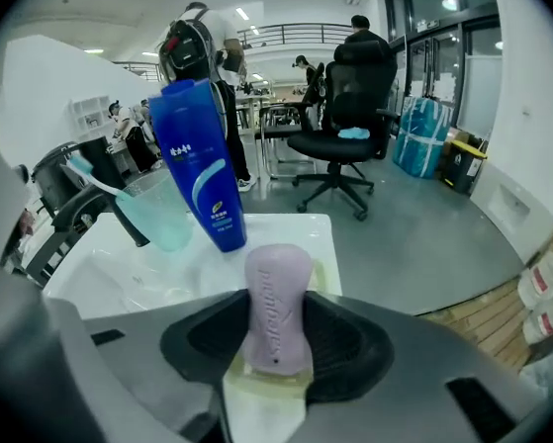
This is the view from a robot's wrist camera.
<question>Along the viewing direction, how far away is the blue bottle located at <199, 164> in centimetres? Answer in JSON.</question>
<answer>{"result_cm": 11}</answer>
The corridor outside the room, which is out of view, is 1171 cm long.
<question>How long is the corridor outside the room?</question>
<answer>1171 cm</answer>
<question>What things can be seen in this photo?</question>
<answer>There is a blue bottle, a pale green cup with a toothbrush, a bar of soap, a black office chair and some people in a large room.</answer>
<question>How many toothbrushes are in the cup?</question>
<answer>There is one toothbrush in the cup.</answer>
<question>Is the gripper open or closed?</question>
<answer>Closed around an object</answer>
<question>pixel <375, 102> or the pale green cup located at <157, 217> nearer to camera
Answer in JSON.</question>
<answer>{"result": "pale green cup located at <157, 217>"}</answer>
